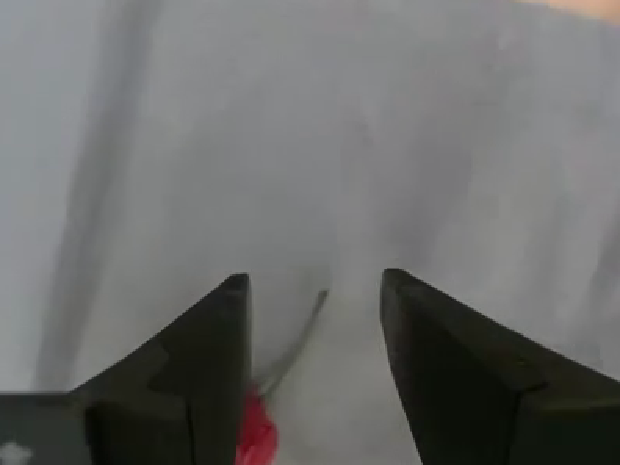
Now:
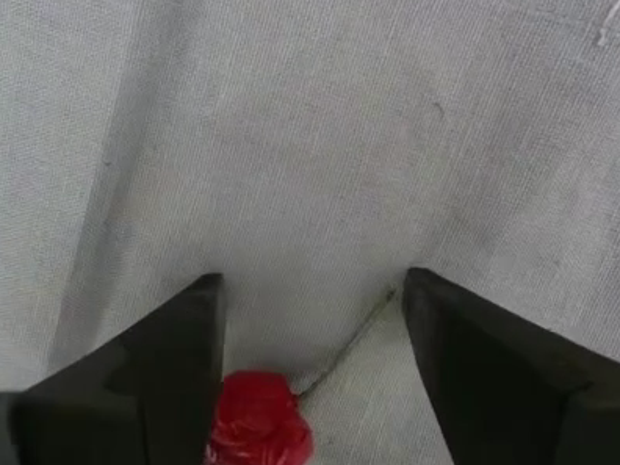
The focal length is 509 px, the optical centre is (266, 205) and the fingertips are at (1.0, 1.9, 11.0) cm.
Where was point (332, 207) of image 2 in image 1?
[287, 217]
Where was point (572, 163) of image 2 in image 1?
[492, 171]
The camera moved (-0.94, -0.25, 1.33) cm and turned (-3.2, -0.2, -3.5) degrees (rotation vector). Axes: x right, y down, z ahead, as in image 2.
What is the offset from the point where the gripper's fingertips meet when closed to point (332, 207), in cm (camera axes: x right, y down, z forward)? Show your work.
Match in image 1: (287, 217)
Lens distortion: small
With the camera's turn undone = (287, 217) rotated by (3.2, 0.2, 3.5) degrees = (289, 190)
Shift in x = 289 - 332 = -43 px
Pixels from centre = 289 - 266 = 23 px
Depth = (focal length * move right - pixels from centre * move ahead) / shift = (509 * (-0.94) - 23 * 1.33) / (-43) = (-478.46 - 30.59) / (-43) = -509.05 / (-43) = 11.8 cm
Right of the camera = (x - centre x) * depth / focal length = (332 - 266) * 11.8 / 509 = 1.5 cm
Down from the camera = (y - centre y) * depth / focal length = (207 - 205) * 11.8 / 509 = 0.0 cm
From the fingertips = (right, down, depth) - fingertips = (1.5, 0.0, 11.8) - (1.0, 1.9, 11.0) = (0.5, -1.9, 0.8) cm
Would the fingertips close on that exact spot? maybe
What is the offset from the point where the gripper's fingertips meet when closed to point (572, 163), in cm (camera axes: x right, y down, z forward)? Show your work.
Match in image 1: (492, 171)
Lens distortion: small
With the camera's turn undone = (492, 171) rotated by (3.2, 0.2, 3.5) degrees = (498, 156)
Shift in x = 498 - 572 = -74 px
Pixels from centre = 498 - 266 = 232 px
Depth = (focal length * move right - pixels from centre * move ahead) / shift = (509 * (-0.94) - 232 * 1.33) / (-74) = (-478.46 - 308.56) / (-74) = -787.02 / (-74) = 10.6 cm
Right of the camera = (x - centre x) * depth / focal length = (572 - 266) * 10.6 / 509 = 6.4 cm
Down from the camera = (y - centre y) * depth / focal length = (163 - 205) * 10.6 / 509 = -0.9 cm
From the fingertips = (right, down, depth) - fingertips = (6.4, -0.9, 10.6) - (1.0, 1.9, 11.0) = (5.4, -2.8, -0.4) cm
Would the fingertips close on that exact spot? no
